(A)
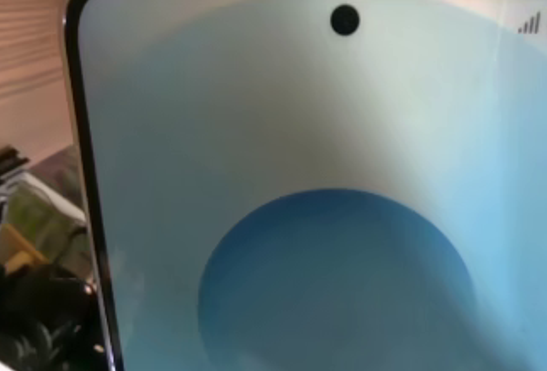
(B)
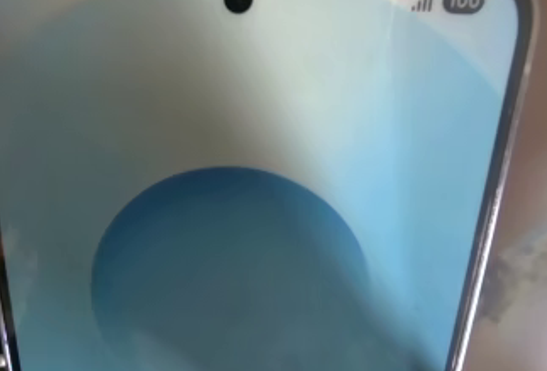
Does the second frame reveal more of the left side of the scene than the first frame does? no
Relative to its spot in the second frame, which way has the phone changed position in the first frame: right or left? right
